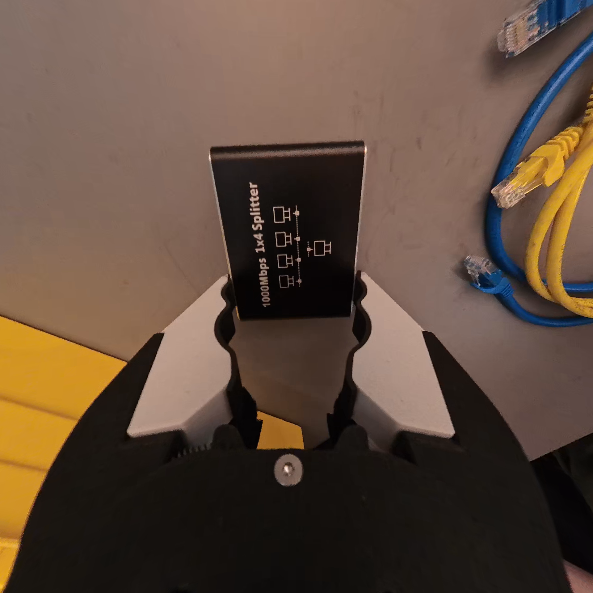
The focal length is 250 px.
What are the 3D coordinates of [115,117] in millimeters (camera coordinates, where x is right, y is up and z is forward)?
(-82, 81, 112)

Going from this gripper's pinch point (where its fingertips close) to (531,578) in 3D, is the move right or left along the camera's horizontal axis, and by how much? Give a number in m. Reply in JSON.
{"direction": "right", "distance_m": 0.039}

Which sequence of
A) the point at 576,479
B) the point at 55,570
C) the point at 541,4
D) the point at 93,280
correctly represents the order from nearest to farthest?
1. the point at 55,570
2. the point at 541,4
3. the point at 93,280
4. the point at 576,479

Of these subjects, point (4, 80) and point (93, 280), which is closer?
point (4, 80)

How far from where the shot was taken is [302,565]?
39 mm

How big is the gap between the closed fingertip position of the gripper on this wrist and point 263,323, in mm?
44

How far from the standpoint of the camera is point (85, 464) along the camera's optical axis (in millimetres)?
55

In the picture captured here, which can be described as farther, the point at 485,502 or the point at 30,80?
the point at 30,80

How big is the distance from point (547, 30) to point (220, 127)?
13.2cm

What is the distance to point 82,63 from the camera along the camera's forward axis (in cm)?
10.3

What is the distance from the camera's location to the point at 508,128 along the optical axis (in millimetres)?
118

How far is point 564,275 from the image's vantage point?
0.518 feet

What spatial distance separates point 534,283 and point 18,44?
27.0 cm

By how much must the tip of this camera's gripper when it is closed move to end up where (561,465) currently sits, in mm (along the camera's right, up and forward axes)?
(388, -262, 212)

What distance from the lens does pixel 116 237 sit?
0.139 meters

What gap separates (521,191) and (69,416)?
26.1 cm

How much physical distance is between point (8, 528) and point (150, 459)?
4.08 inches

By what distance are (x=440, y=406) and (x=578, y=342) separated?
210 mm

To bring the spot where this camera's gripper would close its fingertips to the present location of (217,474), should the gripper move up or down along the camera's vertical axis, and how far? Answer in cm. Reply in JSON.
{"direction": "down", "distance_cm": 5.0}

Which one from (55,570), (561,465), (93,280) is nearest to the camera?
(55,570)

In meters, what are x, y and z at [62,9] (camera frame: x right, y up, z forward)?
(-0.090, 0.110, 0.095)

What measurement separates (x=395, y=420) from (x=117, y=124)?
161 millimetres

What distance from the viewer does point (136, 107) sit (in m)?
0.111

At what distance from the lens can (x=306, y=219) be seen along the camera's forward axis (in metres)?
0.111

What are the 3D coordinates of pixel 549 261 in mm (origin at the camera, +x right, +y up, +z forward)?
(137, 19, 135)

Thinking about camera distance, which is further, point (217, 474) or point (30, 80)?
point (30, 80)

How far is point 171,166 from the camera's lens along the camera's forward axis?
123mm
